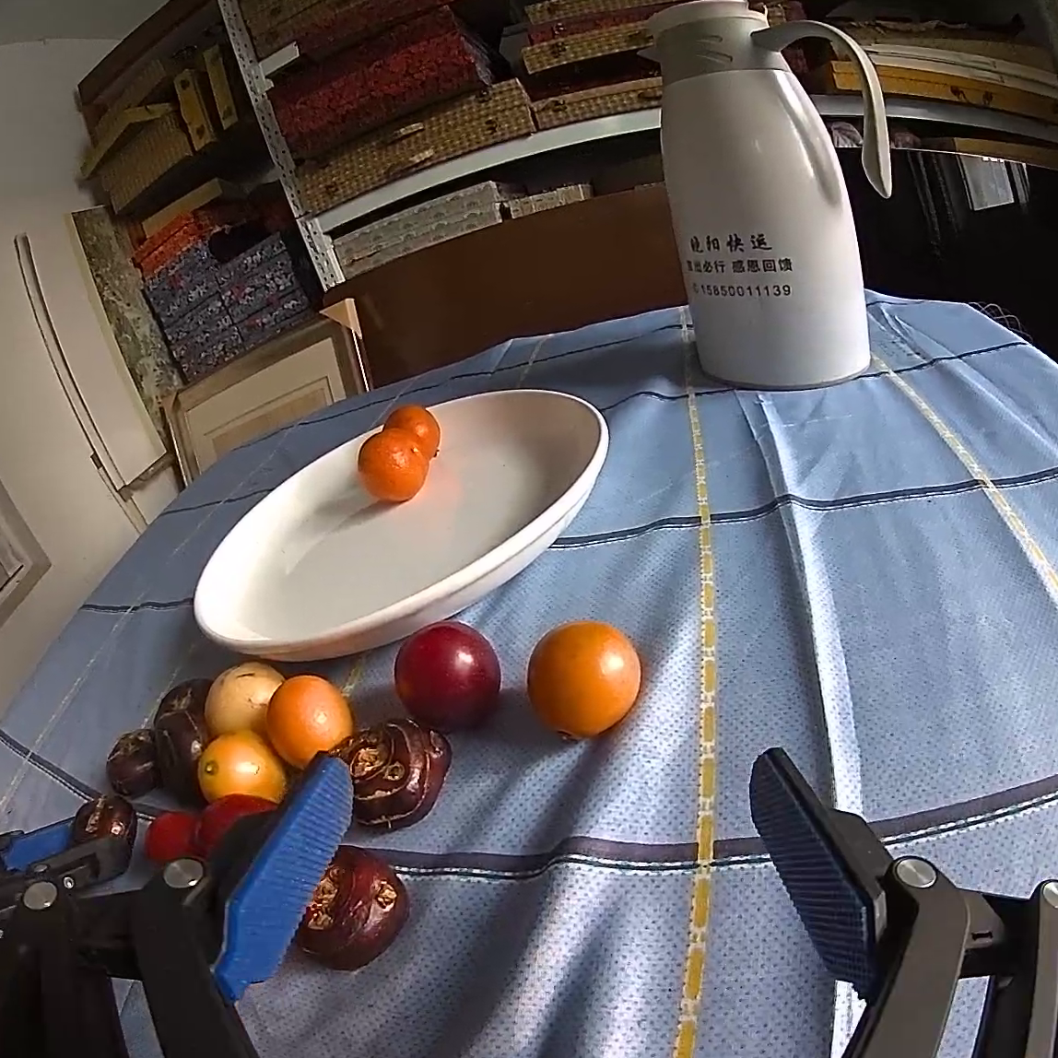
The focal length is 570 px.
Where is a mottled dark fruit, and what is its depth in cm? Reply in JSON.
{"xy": [398, 764], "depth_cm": 17.8}
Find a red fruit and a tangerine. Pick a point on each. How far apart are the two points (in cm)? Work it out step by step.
Red fruit: at (449, 676), depth ≈ 19.3 cm
Tangerine: at (582, 664), depth ≈ 17.6 cm
Gap in the image plane ≈ 4.6 cm
Depth gap = 19.3 − 17.6 = 1.7 cm
Total distance = √(gap in the image plane² + depth gap²) = √(4.6² + 1.7²) = 4.9 cm
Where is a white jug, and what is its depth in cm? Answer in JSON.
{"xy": [757, 190], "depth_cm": 27.5}
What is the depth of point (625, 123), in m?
0.820
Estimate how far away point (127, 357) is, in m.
1.133
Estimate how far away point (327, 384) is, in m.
1.164
